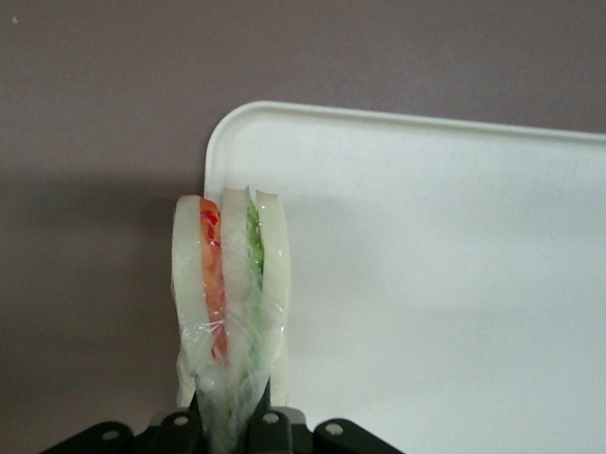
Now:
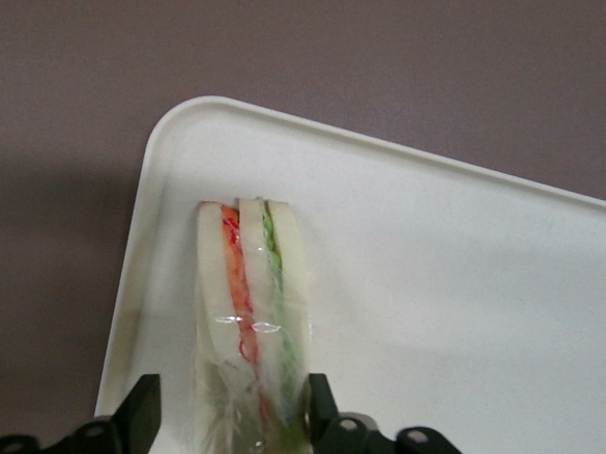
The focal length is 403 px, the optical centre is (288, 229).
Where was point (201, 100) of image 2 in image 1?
[245, 107]
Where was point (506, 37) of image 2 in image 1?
[511, 0]
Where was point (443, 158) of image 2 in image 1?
[465, 121]
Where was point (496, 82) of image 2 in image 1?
[507, 43]
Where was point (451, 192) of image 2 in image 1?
[476, 151]
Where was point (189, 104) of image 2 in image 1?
[235, 112]
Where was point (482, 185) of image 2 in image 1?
[504, 140]
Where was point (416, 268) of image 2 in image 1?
[453, 224]
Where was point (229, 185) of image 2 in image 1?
[279, 175]
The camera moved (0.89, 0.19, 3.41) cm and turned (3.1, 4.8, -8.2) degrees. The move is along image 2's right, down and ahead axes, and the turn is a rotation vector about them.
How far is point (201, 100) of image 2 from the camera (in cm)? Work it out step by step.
Match in image 1: (245, 107)
Lens distortion: small
Without the rotation = (245, 107) rotated by (-3.1, -4.8, 8.2) degrees = (228, 122)
Parallax in x = 228 − 201 = 27 px
Pixels from centre = 228 − 288 = -60 px
Depth = (focal length × move right − pixels from centre × move ahead) ÷ parallax = (403 × 0.89 − (-60) × 3.41) ÷ 27 = (358.67 − (-204.6)) ÷ 27 = 563.27 ÷ 27 = 20.9 cm
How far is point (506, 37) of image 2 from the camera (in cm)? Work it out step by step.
Match in image 1: (511, 0)
Lens distortion: small
Without the rotation = (511, 0) rotated by (-3.1, -4.8, 8.2) degrees = (490, 66)
Parallax in y = 66 − 37 = 29 px
Pixels from centre = 66 − 229 = -163 px
Depth = (focal length × move down − pixels from centre × move ahead) ÷ parallax = (403 × 0.19 − (-163) × 3.41) ÷ 29 = (76.57 − (-555.83)) ÷ 29 = 632.4 ÷ 29 = 21.8 cm
